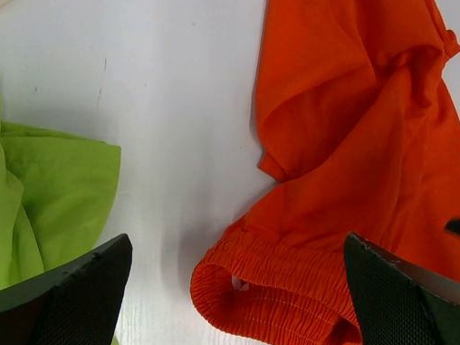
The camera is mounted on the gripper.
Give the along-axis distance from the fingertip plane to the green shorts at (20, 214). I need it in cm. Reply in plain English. Only counting the approach direction, the green shorts at (20, 214) is forward of the fingertip plane by 5.3 cm.
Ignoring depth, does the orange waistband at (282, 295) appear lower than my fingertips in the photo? Yes.
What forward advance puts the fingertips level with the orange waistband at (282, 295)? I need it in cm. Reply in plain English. The forward offset of the orange waistband at (282, 295) from the gripper's fingertips along the gripper's pointing direction is 2.6 cm.
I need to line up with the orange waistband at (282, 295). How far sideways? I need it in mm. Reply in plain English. The left/right displacement of the orange waistband at (282, 295) relative to the tool tip is 33 mm to the right.
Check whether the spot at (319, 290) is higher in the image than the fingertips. No.
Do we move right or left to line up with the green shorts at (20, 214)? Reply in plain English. To reach the green shorts at (20, 214), the hand has to go left.
